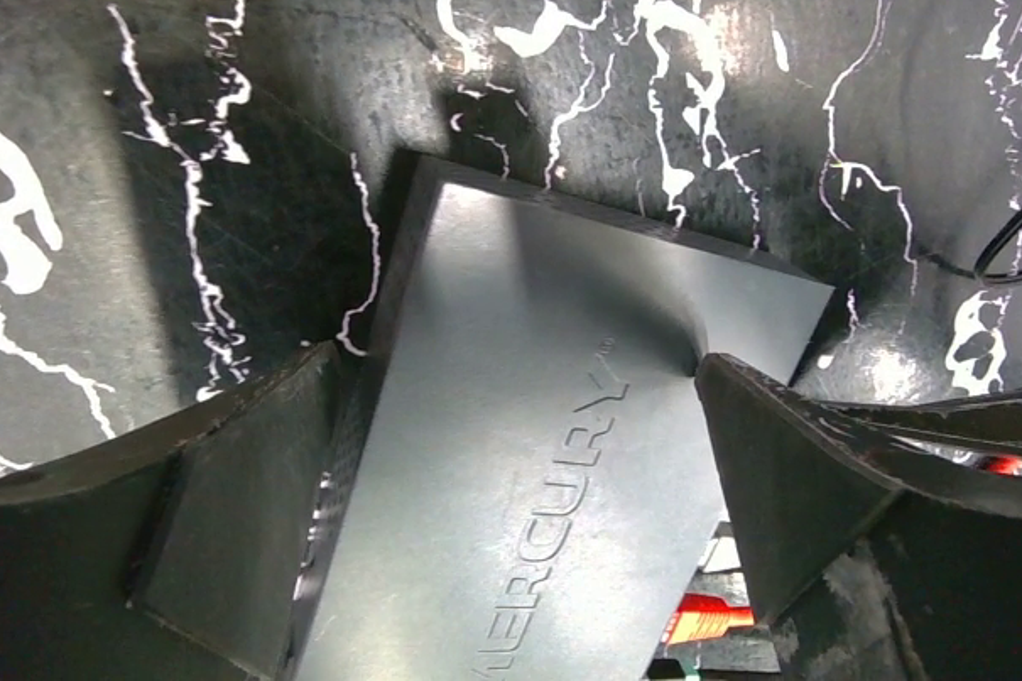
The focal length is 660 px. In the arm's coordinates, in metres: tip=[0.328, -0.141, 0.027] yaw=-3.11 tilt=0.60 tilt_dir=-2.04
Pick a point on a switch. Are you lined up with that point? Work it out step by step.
Switch: at (548, 428)
Where the gripper would land if lowered vertically: (524, 367)
Error right in the image ≈ 0.003 m
Error up in the image ≈ -0.011 m
Image right, in the arm's axes = (cos(yaw), sin(yaw)) = (cos(-3.11), sin(-3.11)) = (-1.000, -0.032)
Image up, in the arm's axes = (-sin(yaw), cos(yaw)) = (0.032, -1.000)
Move = error right * image right + error up * image up = 0.003 * (-1.000, -0.032) + (-0.011) * (0.032, -1.000) = (-0.003, 0.011) m
Goal = tip + move = (0.328, -0.141) + (-0.003, 0.011) = (0.325, -0.130) m
Distance to move = sqrt((-0.003)^2 + 0.011^2) = 0.011 m
Lined up (within 0.02 m)? 0.011 < 0.02, so yes
